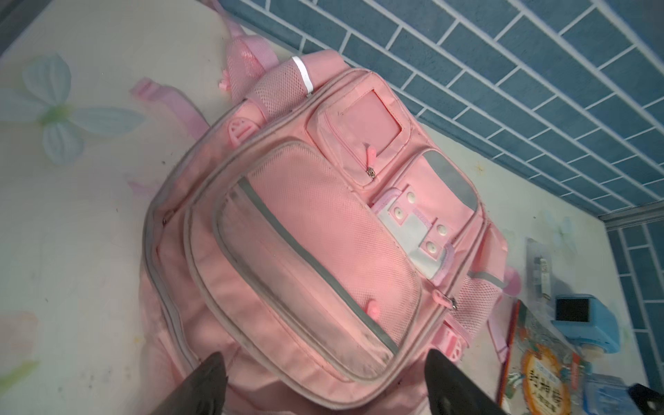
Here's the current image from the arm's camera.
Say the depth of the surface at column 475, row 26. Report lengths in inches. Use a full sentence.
The surface at column 475, row 26 is at a depth of 12.6 in.
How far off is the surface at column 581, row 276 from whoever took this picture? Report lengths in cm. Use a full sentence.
Seen from the camera, the surface at column 581, row 276 lies at a depth of 51.7 cm.
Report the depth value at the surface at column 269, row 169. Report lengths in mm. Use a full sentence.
The distance between the lens and the surface at column 269, row 169 is 229 mm.
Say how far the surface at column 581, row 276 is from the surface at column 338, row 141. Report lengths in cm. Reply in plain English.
Straight-line distance, the surface at column 581, row 276 to the surface at column 338, row 141: 63.8 cm.
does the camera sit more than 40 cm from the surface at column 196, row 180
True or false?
False
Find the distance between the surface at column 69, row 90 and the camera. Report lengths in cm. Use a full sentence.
The distance from the camera to the surface at column 69, row 90 is 23.7 cm.
